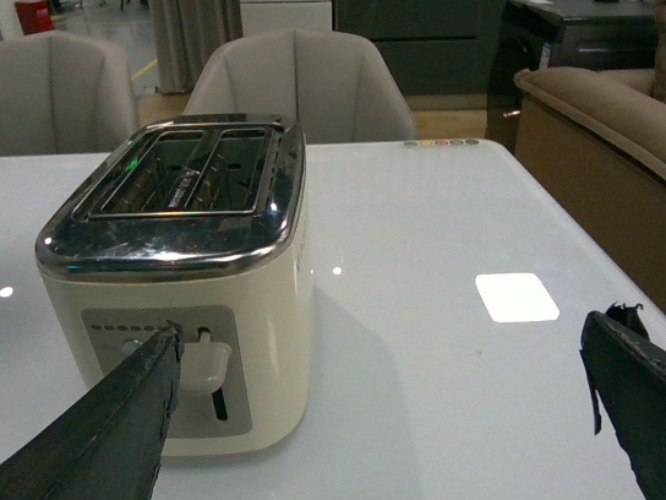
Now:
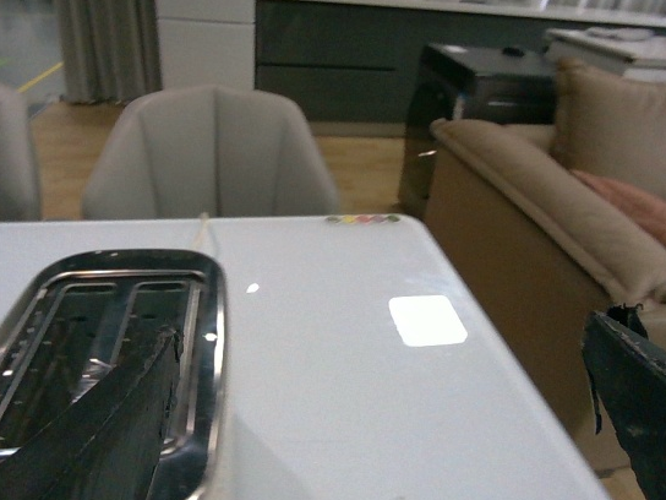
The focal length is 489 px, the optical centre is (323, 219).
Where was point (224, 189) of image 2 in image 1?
[304, 130]
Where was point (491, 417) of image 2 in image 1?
[574, 294]
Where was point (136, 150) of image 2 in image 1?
[222, 93]
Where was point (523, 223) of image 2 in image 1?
[618, 163]
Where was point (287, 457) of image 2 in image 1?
[364, 318]
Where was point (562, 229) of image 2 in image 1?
[663, 162]
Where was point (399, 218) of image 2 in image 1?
[479, 142]
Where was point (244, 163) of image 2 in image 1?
[322, 103]
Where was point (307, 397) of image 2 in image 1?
[384, 275]
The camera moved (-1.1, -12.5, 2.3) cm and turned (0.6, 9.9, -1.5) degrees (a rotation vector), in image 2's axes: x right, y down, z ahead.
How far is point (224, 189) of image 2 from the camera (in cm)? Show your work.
Match in image 1: (304, 130)
Lens distortion: small
Corrected for the turn = (304, 130) rotated by (-0.6, -9.9, 1.5) degrees = (220, 132)
Disparity in y = 132 − 189 = -57 px
Pixels from centre = 132 − 219 = -87 px
Depth = (focal length × move down − pixels from centre × move ahead) / disparity = (489 × (-12.5) − (-87) × 2.3) / (-57) = (-6112.5 − (-200.1)) / (-57) = -5912.4 / (-57) = 103.7 cm
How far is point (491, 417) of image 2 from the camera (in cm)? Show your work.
Match in image 1: (574, 294)
Lens distortion: small
Corrected for the turn = (574, 294) rotated by (-0.6, -9.9, 1.5) degrees = (473, 299)
Disparity in y = 299 − 417 = -118 px
Pixels from centre = 299 − 219 = 80 px
Depth = (focal length × move down − pixels from centre × move ahead) / disparity = (489 × (-12.5) − 80 × 2.3) / (-118) = (-6112.5 − 184) / (-118) = -6296.5 / (-118) = 53.4 cm
